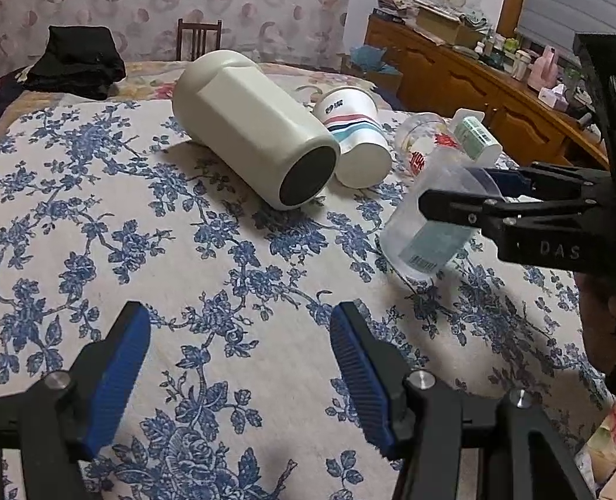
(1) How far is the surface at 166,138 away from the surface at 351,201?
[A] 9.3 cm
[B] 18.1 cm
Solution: B
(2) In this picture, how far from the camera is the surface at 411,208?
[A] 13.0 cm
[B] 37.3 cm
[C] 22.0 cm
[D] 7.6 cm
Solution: C
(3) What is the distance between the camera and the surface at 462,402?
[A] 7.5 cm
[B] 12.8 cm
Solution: A
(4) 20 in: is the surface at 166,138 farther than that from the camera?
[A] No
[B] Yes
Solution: A
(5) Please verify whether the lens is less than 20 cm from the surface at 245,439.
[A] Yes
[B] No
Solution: A
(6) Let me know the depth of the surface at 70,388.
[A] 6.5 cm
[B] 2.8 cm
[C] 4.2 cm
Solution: A
